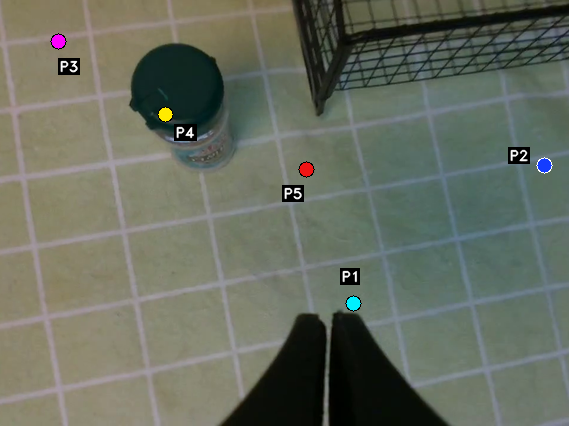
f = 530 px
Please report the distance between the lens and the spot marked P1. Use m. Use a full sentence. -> From the lens, the spot marked P1 is about 0.308 m away.
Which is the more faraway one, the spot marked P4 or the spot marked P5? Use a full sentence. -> Ranking the spot marked P4 and the spot marked P5 by depth, the farther comes out as the spot marked P5.
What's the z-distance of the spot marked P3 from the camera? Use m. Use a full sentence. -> The spot marked P3 has a depth from the camera of 0.320 m.
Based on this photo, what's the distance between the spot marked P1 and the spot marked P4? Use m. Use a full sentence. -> The distance separating the spot marked P1 and the spot marked P4 is roughly 0.158 m.
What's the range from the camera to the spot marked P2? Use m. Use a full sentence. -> The z-distance from the camera to the spot marked P2 is 0.321 m.
